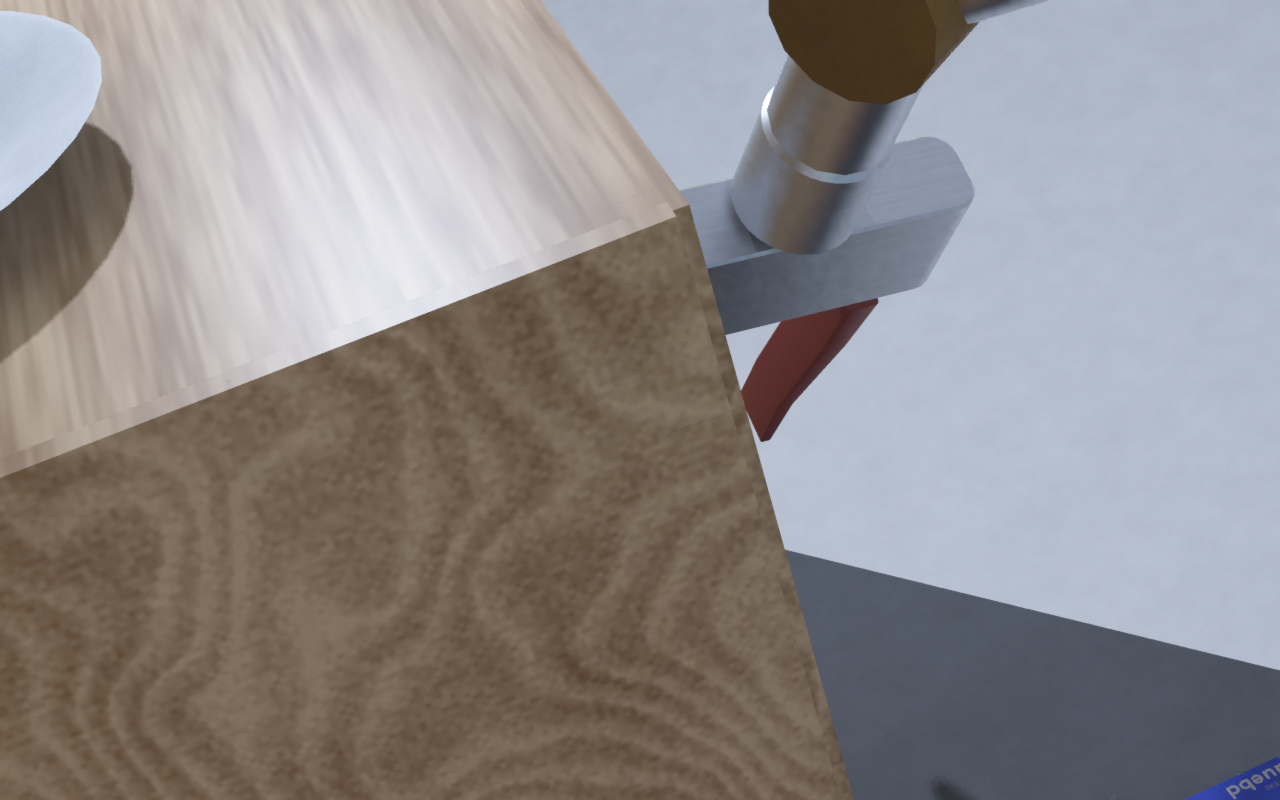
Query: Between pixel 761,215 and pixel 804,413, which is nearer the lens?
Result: pixel 761,215
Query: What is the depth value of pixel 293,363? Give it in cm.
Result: 39.9
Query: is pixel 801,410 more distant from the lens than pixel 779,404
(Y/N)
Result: Y
